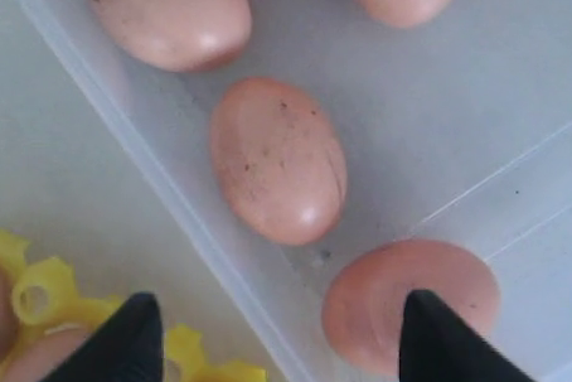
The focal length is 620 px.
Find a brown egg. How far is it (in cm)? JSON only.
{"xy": [364, 306], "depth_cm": 19.6}
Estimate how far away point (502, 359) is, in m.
0.092
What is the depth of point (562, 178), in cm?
23.0
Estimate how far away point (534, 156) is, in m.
0.230
